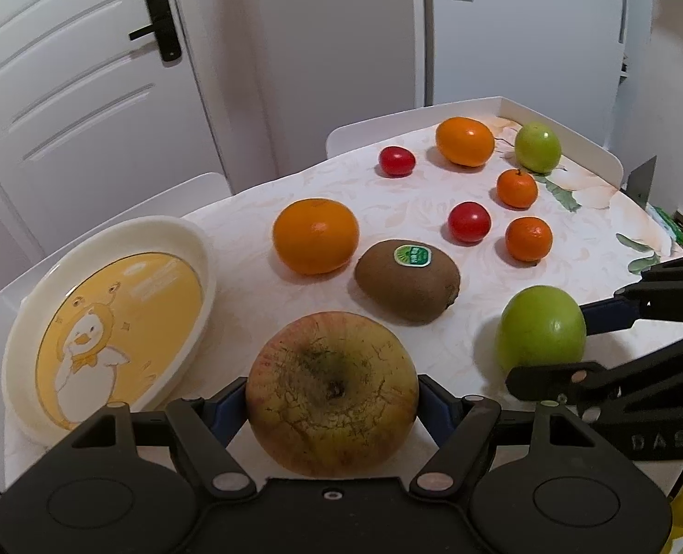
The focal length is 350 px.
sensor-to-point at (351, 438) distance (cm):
10.8
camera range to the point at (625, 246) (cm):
23.6
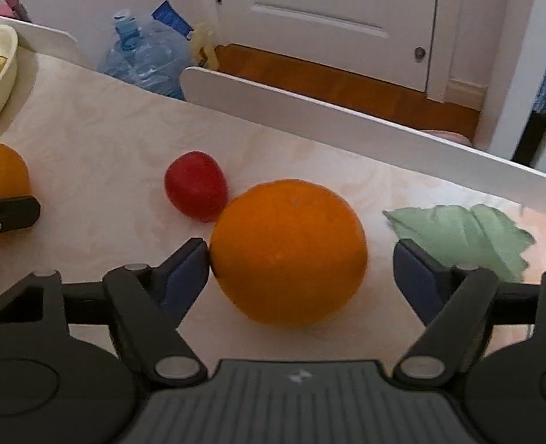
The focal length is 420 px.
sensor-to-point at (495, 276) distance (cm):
8.8
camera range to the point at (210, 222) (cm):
20.7
